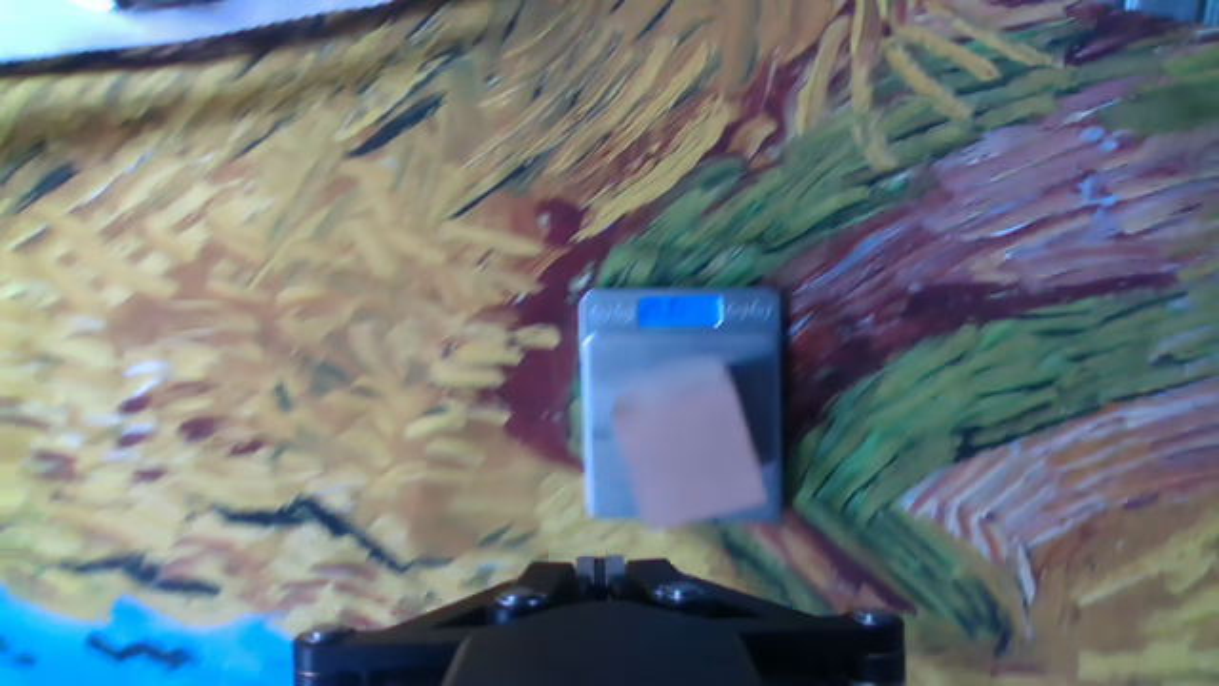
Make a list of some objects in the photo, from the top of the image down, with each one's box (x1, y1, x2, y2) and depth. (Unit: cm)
silver digital scale: [579, 288, 783, 520], 43.8 cm
pink sticky note: [611, 358, 766, 528], 44.0 cm

